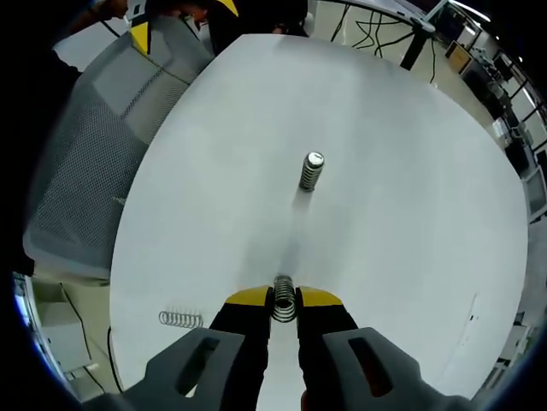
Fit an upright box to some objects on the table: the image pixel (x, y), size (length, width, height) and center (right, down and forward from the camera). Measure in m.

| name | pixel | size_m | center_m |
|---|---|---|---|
| silver metal cylinder | [313, 163] | [0.014, 0.014, 0.058] | [0.031, -0.025, 0.152] |

